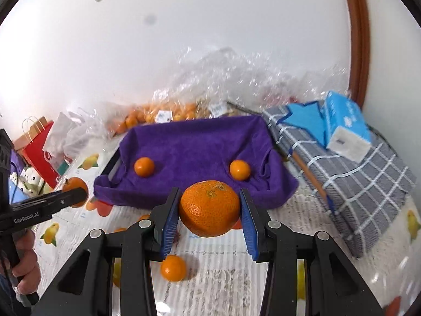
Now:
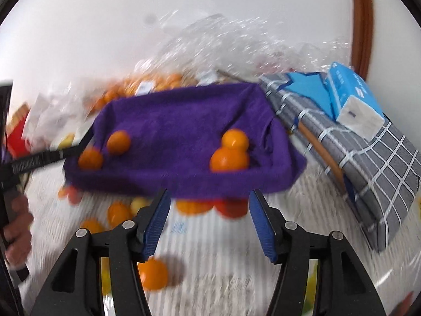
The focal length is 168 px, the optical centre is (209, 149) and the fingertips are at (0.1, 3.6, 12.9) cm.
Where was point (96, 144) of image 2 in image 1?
[122, 165]
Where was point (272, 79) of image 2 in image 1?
[273, 113]
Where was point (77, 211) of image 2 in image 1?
[106, 222]
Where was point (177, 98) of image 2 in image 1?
[193, 128]
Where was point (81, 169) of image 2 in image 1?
[110, 187]
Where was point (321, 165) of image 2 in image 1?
[310, 186]
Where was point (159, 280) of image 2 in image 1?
[179, 273]
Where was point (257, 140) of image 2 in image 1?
[258, 167]
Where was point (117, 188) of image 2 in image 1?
[144, 203]
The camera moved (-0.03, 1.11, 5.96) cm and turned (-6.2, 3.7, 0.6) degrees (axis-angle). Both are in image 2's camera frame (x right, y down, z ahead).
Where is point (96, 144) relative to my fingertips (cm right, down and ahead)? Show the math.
In image 1: (122, 165)
Lens distortion: too large to triangulate
Depth by eye ≈ 26.4 cm
Right of the camera ≈ -21.2 cm
Down from the camera ≈ -0.9 cm
Offset = (right, down, depth) − fingertips = (-21.2, -0.9, 26.4) − (0.1, 3.6, 12.9) = (-21.3, -4.5, 13.5) cm
Between the fingers? no
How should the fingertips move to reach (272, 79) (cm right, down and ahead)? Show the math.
In image 1: (273, 113)
Lens distortion: too large to triangulate
Depth by eye ≈ 26.0 cm
Right of the camera ≈ 11.0 cm
Down from the camera ≈ -12.2 cm
Offset = (right, down, depth) − fingertips = (11.0, -12.2, 26.0) − (0.1, 3.6, 12.9) = (10.9, -15.8, 13.1) cm
Between the fingers? no
